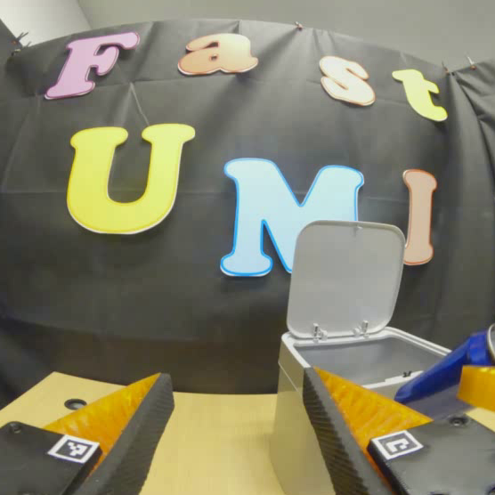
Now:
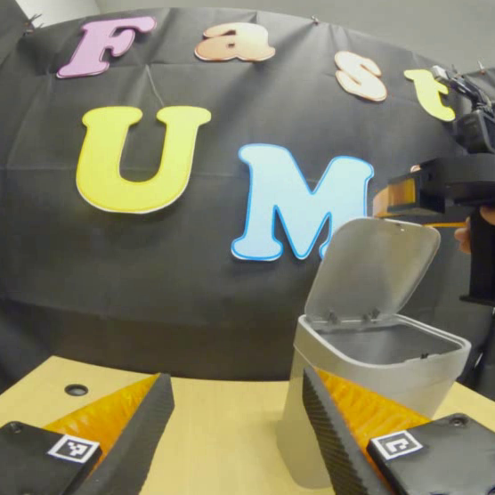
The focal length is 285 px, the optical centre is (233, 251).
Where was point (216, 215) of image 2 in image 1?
[205, 232]
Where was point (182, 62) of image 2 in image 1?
[167, 78]
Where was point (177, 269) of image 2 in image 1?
[168, 286]
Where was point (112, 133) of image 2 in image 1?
[99, 155]
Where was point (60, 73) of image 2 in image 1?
[48, 94]
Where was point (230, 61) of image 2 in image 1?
[213, 75]
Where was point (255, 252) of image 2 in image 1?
[245, 268]
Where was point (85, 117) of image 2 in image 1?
[73, 139]
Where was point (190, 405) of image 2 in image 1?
[185, 417]
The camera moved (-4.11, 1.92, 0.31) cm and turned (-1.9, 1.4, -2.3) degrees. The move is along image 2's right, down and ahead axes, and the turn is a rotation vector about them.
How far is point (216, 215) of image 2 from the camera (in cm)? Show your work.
In image 1: (205, 232)
Lens distortion: too large to triangulate
Depth by eye: about 62.8 cm
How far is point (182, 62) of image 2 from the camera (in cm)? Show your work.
In image 1: (167, 78)
Lens distortion: too large to triangulate
Depth by eye: about 61.5 cm
